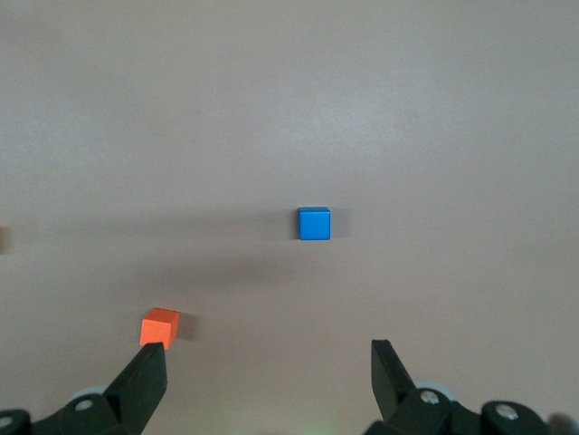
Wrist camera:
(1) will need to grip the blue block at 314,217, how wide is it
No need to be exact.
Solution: 5 centimetres
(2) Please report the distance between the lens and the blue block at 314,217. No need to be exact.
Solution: 57 centimetres
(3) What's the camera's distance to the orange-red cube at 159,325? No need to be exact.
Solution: 60 centimetres
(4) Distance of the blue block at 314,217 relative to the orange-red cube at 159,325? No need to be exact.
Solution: 32 centimetres
